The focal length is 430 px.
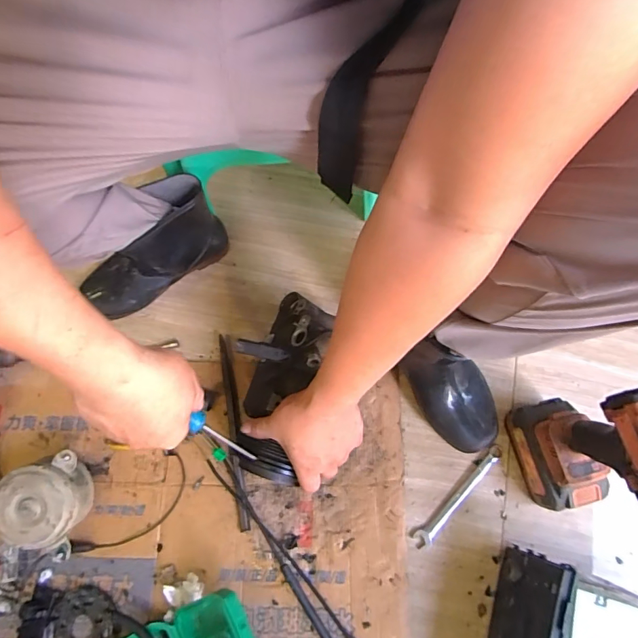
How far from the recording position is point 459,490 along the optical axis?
1.939 ft

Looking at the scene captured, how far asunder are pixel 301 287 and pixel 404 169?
441 millimetres

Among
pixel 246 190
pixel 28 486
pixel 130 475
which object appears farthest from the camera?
pixel 246 190

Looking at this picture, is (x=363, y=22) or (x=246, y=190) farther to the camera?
(x=246, y=190)

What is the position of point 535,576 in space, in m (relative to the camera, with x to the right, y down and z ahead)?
(0.248, 0.295, 0.492)

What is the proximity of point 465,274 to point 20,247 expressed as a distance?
0.873 ft

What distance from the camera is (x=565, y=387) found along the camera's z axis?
2.077ft

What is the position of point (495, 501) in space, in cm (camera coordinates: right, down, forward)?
(24.1, 25.0, 58.6)

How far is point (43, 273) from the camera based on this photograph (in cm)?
25.2

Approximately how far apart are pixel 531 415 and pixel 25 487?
63.9 centimetres

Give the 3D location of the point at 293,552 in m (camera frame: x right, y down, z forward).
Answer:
(-0.033, 0.305, 0.560)

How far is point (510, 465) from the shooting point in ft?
1.987

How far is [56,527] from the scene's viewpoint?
1.704 ft

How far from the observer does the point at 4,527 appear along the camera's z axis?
1.684ft

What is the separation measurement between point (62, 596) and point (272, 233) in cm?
58.9

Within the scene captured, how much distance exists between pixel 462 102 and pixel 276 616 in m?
0.599

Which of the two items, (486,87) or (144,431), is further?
(144,431)

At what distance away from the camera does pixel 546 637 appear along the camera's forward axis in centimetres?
44.8

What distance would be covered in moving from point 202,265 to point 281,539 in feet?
1.370

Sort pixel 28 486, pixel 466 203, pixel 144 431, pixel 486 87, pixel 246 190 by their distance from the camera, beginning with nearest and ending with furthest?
pixel 486 87 < pixel 466 203 < pixel 144 431 < pixel 28 486 < pixel 246 190

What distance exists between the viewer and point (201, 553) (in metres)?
0.562

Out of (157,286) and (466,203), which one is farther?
(157,286)

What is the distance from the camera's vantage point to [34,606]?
52.7cm
